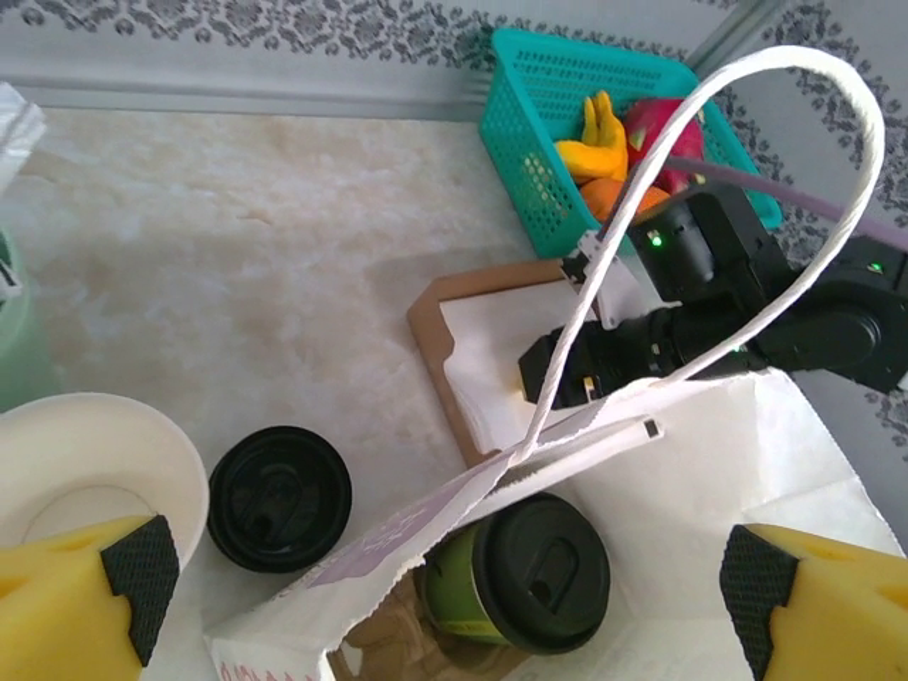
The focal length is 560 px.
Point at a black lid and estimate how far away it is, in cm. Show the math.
Pixel: (281, 490)
Edge pixels: (275, 572), (285, 426)
Size in the image = sqrt((285 - 275)**2 + (572 - 426)**2) = 146 px
Real size ~ 9.0 cm
Distance = focal length * real size / size in the image = 560 * 9.0 / 146 = 34.5 cm
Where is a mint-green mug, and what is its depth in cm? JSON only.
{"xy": [30, 376], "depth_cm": 26.7}
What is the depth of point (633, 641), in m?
0.312
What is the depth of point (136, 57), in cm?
46.5
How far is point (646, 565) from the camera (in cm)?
31.4
